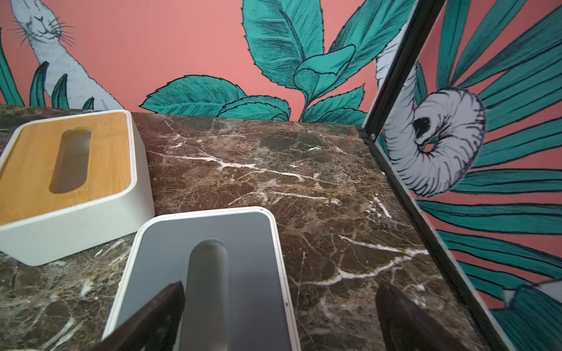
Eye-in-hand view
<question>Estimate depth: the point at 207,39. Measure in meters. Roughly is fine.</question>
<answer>Somewhere near 0.37 meters.</answer>
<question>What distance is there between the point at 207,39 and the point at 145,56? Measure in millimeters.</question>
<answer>approx 127 millimeters</answer>
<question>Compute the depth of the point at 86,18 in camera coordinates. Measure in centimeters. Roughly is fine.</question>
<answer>Somewhere near 34 centimeters.</answer>
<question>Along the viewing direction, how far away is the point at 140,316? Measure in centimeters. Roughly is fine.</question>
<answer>About 7 centimeters.</answer>
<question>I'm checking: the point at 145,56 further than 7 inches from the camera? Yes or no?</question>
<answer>yes</answer>
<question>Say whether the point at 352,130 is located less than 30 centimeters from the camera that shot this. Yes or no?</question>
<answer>no</answer>
